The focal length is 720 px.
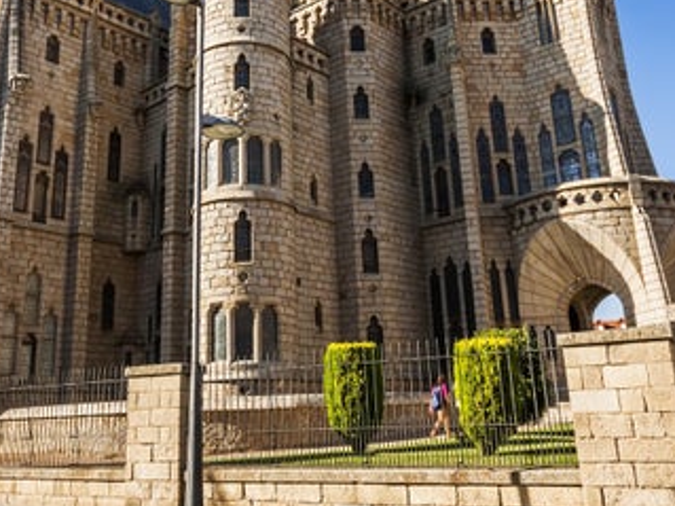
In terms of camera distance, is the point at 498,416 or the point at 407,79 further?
the point at 407,79

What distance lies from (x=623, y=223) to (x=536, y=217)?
285 cm

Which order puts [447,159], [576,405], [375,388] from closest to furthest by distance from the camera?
[576,405] → [375,388] → [447,159]

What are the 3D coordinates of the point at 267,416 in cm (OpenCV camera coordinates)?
(-160, 355, 1671)

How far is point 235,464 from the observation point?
1207 cm

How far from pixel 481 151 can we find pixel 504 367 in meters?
17.6

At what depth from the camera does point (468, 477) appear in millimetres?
9506

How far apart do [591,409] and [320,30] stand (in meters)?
23.9

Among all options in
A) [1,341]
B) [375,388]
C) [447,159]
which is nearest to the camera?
[375,388]

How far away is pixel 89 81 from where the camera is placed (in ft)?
88.5

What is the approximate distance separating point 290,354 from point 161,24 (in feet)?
55.1

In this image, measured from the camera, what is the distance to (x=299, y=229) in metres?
25.6

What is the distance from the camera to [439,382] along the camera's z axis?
19572 millimetres

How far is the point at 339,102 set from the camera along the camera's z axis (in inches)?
1123

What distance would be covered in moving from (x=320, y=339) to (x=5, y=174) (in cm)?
1223

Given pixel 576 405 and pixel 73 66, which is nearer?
pixel 576 405

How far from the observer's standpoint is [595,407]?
28.7 ft

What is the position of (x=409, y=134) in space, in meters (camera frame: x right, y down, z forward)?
(2.96, -5.05, 29.96)

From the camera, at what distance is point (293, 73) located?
27.1 metres

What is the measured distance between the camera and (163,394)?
11298mm

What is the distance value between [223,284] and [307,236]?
13.6ft

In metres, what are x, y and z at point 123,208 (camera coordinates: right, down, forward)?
(-8.57, -1.85, 28.39)

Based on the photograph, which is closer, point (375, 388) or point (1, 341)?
point (375, 388)
